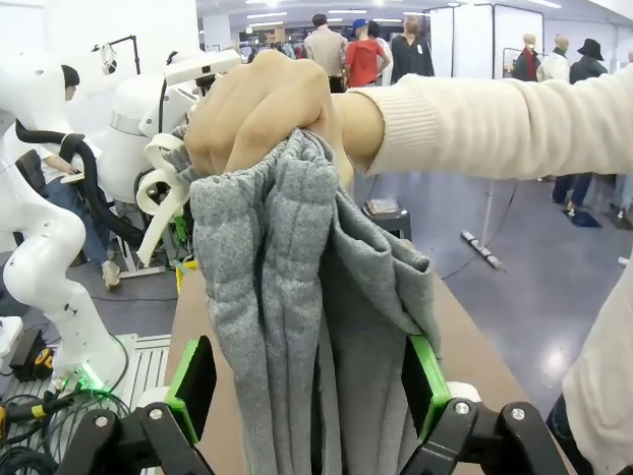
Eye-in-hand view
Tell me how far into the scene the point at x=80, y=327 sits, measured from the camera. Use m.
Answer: 0.66 meters
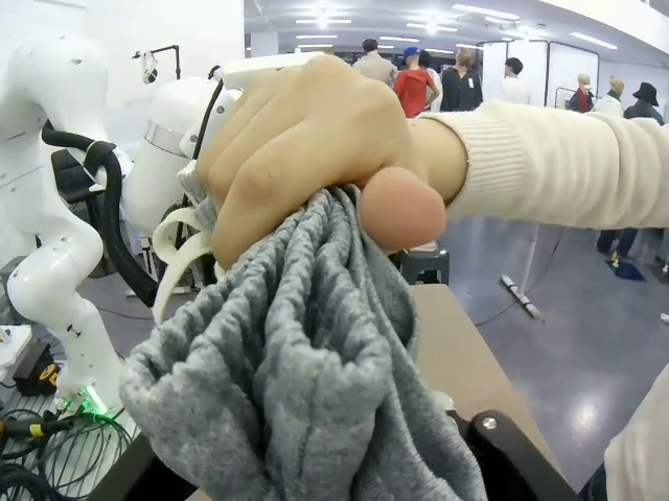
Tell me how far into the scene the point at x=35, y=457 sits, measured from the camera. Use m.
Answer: 0.54 meters
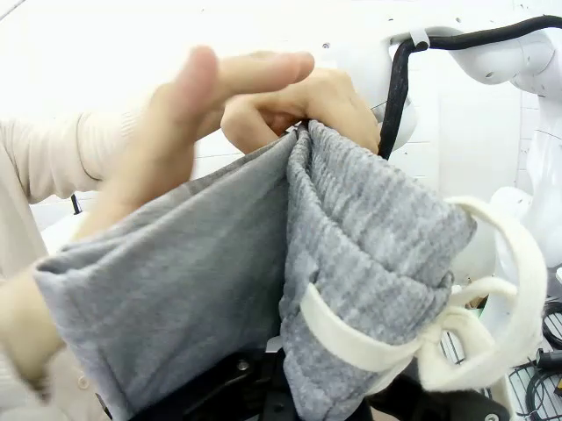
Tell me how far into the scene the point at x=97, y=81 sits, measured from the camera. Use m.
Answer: 1.60 meters
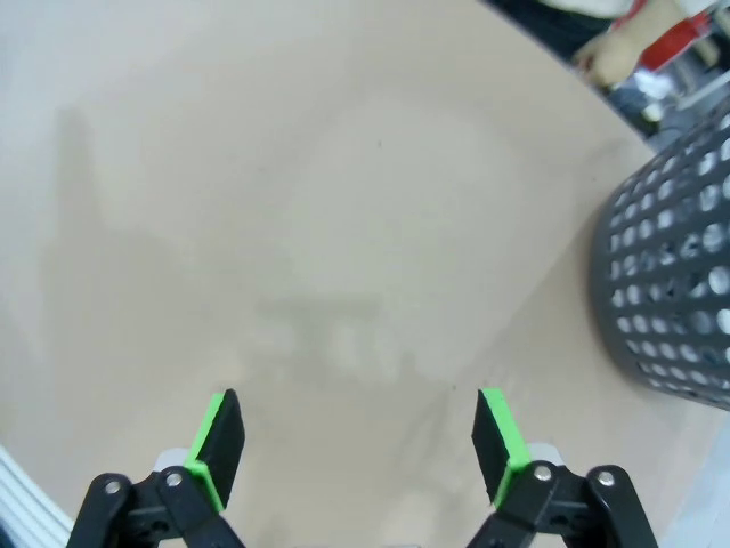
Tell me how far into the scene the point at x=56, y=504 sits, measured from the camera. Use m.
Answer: 0.23 meters
